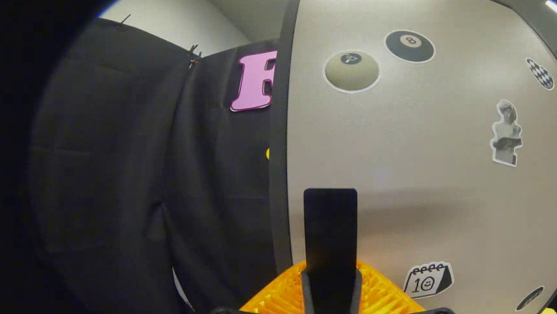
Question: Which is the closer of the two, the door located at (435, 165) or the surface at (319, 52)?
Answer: the door located at (435, 165)

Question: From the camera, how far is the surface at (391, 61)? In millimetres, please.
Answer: about 141 mm

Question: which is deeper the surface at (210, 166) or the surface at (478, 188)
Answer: the surface at (210, 166)

